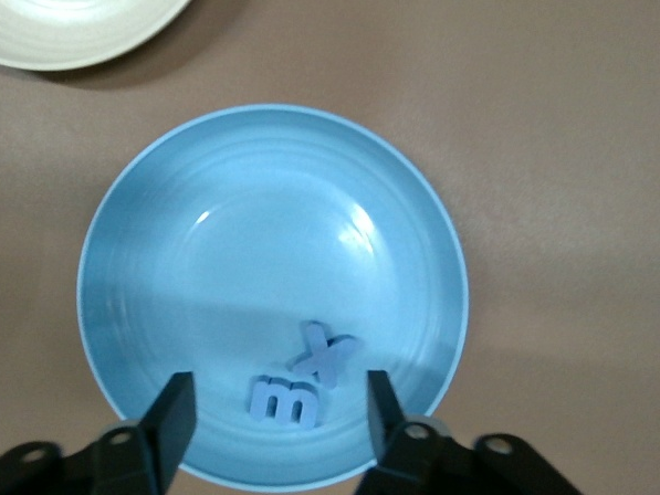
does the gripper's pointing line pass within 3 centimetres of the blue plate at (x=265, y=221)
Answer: nope
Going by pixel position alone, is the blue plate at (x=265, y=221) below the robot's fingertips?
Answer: nope
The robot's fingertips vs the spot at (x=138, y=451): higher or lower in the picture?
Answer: higher
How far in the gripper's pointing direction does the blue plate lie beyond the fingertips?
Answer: around 7.9 centimetres
